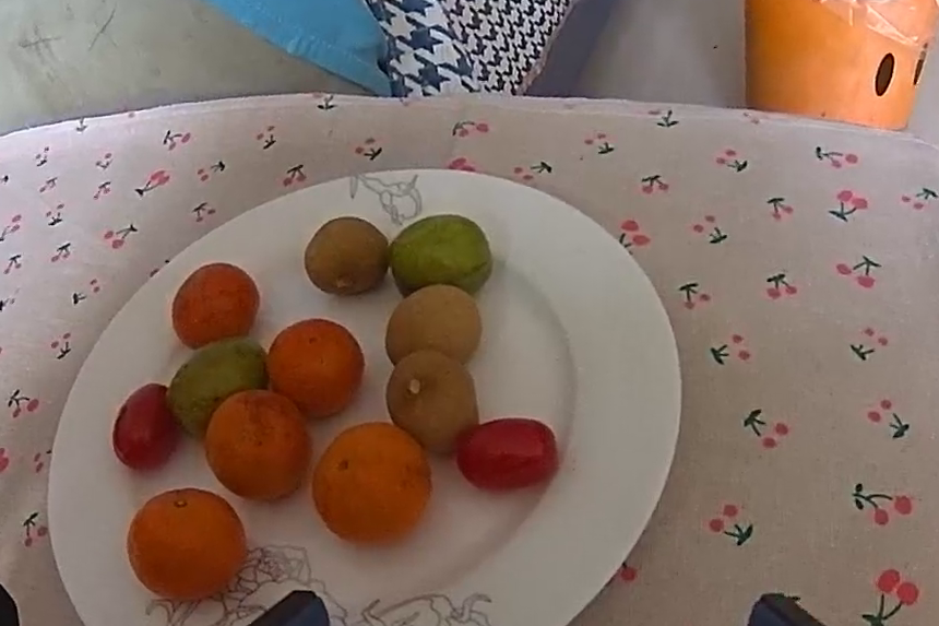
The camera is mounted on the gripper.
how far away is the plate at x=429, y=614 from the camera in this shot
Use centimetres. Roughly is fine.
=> Roughly 20 cm
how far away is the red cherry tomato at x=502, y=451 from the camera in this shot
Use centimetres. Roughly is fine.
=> Roughly 22 cm
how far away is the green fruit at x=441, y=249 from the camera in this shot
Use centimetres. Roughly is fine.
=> Roughly 25 cm
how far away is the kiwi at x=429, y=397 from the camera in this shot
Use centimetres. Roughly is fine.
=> Roughly 22 cm
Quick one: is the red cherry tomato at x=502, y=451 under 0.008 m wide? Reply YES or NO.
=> NO
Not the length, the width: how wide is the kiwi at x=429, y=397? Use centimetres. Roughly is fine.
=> Roughly 3 cm
